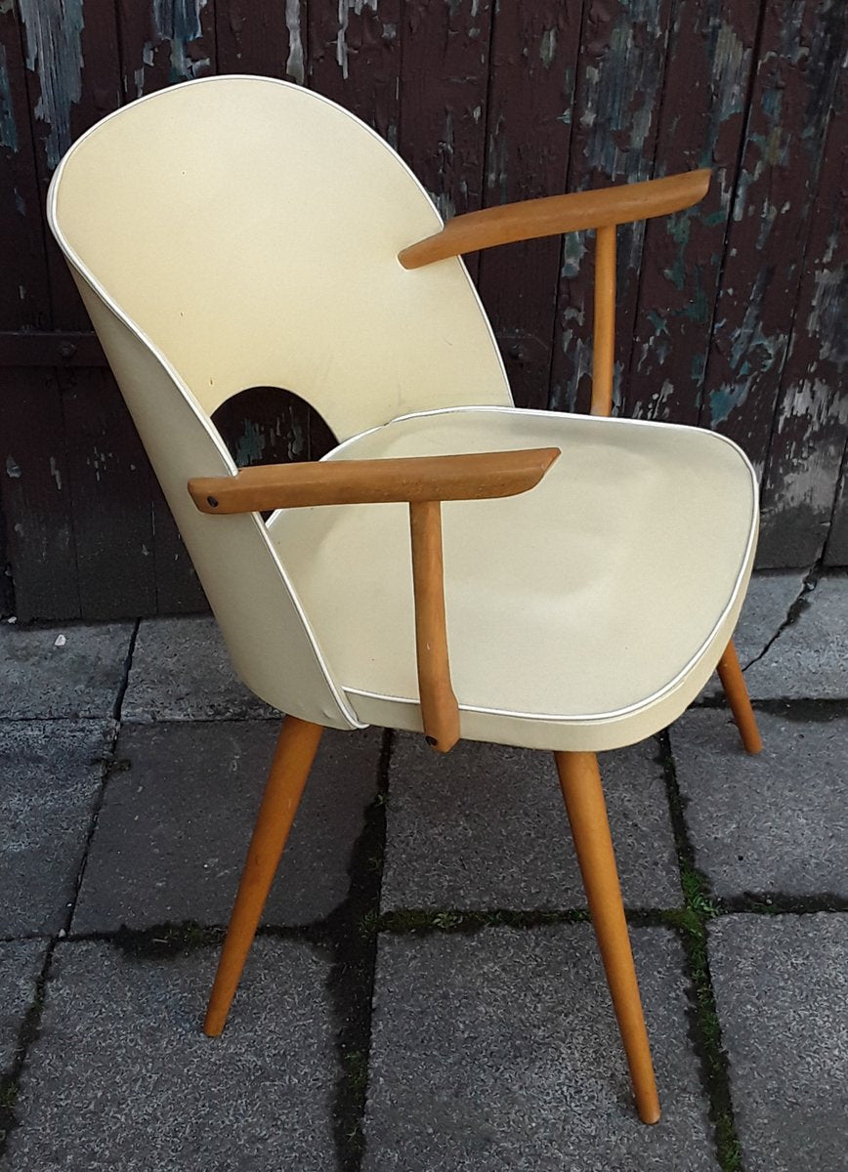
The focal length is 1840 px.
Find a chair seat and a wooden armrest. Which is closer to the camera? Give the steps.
Chair seat: pixel (550, 551), depth ≈ 156.8 cm
Wooden armrest: pixel (372, 480), depth ≈ 136.1 cm
Compare the depths: 136.1 < 156.8
Closer: wooden armrest
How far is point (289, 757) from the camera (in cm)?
154.1
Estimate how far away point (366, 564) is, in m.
1.588
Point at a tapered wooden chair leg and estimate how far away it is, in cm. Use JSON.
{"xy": [607, 914], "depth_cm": 150.4}
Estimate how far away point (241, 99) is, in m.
1.625
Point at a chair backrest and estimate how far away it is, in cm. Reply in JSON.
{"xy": [259, 301], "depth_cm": 165.6}
